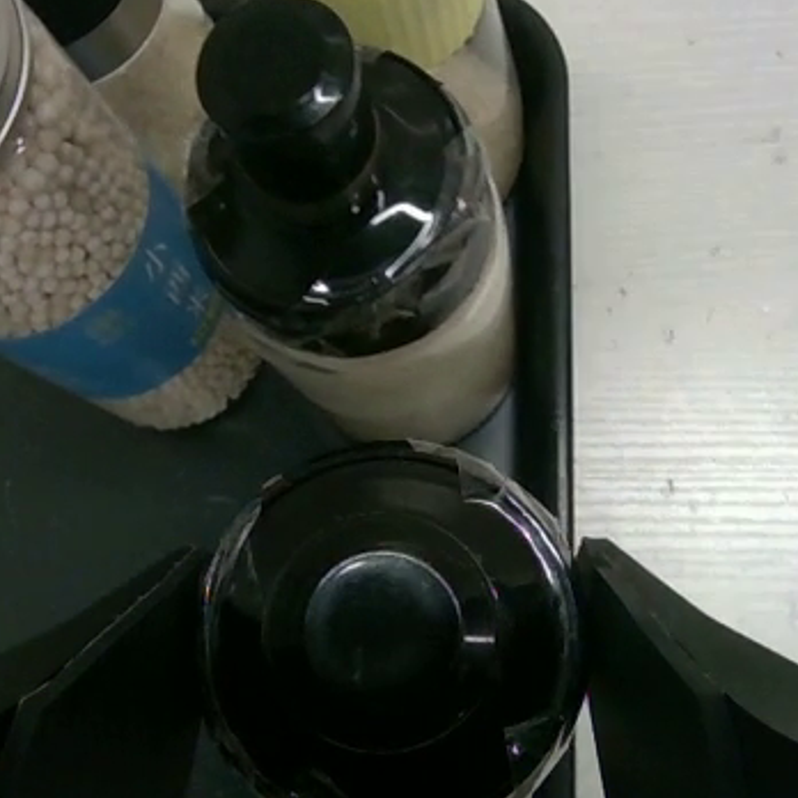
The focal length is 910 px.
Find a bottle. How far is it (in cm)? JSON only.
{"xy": [342, 200], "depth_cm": 14.8}
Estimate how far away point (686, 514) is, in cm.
25.3
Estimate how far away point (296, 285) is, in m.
0.158
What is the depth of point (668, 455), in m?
0.257
